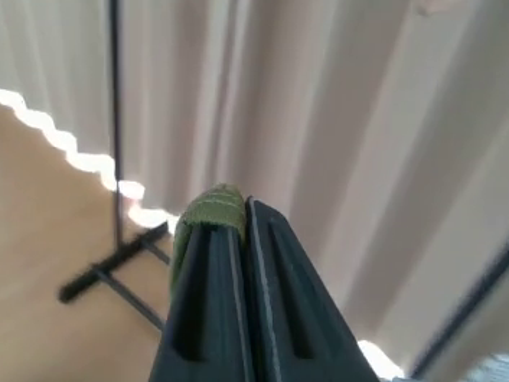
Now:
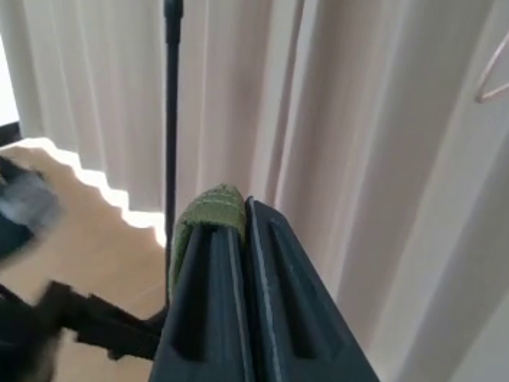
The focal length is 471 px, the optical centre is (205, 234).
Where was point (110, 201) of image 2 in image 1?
[54, 143]
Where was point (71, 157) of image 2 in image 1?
[11, 97]
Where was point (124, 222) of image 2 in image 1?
[70, 166]
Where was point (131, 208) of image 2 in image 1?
[78, 151]
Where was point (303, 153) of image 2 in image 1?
[250, 86]
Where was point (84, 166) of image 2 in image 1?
[26, 107]
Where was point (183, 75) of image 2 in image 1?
[125, 4]
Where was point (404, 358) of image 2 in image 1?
[349, 286]
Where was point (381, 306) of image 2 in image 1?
[327, 238]
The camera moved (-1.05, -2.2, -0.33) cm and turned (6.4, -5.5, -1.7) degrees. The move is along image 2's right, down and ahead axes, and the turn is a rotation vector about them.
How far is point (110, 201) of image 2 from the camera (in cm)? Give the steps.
Match in image 1: (54, 143)
Lens distortion: small
With the camera's turn undone = (54, 143) rotated by (-6.4, 5.5, 1.7) degrees = (106, 195)
Shift in y = 195 − 201 = -6 px, too small to triangulate
Estimated depth ≈ 161.7 cm
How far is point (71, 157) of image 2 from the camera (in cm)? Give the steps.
Match in image 1: (11, 97)
Lens distortion: small
With the camera's turn undone = (11, 97) rotated by (-6.4, 5.5, 1.7) degrees = (69, 151)
Shift in y = 151 − 157 = -6 px, too small to triangulate
Estimated depth ≈ 163.8 cm
